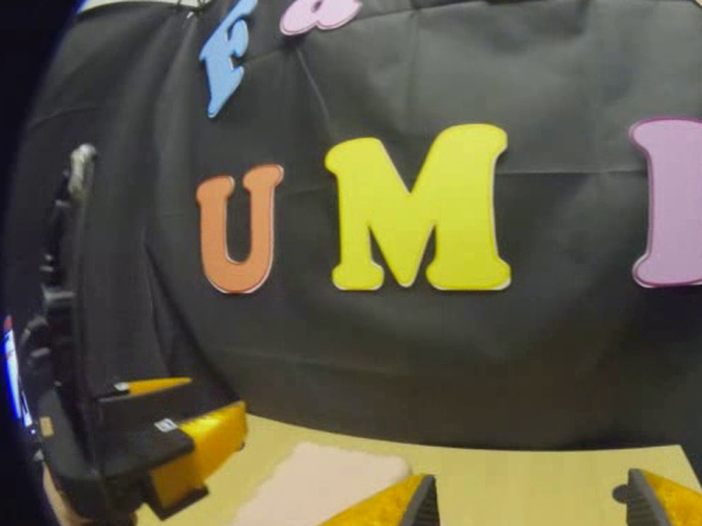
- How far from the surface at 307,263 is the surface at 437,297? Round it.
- approx. 29 cm
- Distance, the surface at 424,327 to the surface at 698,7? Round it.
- approx. 84 cm
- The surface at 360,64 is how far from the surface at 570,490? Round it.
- approx. 98 cm
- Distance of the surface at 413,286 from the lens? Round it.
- approx. 81 cm
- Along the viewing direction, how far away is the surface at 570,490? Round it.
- approx. 64 cm
